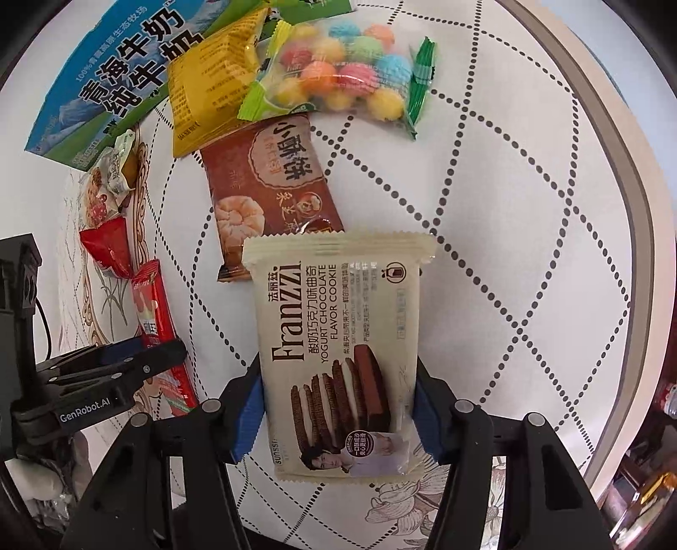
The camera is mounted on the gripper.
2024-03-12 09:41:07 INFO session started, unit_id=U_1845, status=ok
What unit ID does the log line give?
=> U_1845
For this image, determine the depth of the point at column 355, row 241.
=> About 0.091 metres
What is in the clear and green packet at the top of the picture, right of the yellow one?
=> Colourful round candies
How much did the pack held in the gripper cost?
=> I can't tell its price from the photo.
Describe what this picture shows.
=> A robot gripper holds a pack of cookies over a table with a patterned white cover, with other packaged snacks and sweets lying nearby.
